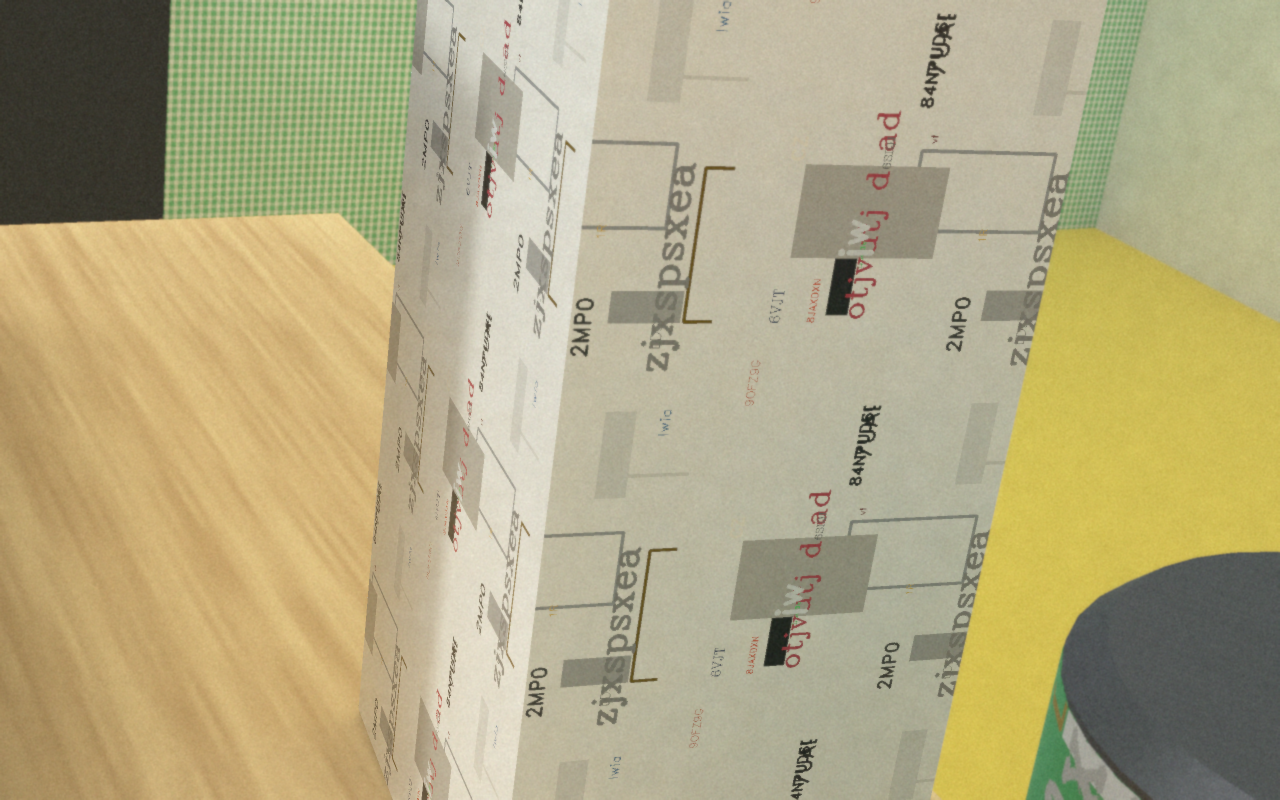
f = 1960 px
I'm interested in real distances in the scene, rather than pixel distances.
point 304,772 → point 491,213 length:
125mm
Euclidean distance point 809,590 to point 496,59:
88mm
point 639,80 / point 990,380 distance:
72mm
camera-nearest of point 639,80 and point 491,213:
point 639,80
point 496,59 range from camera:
280mm
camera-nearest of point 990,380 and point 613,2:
point 613,2
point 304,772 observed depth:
356mm
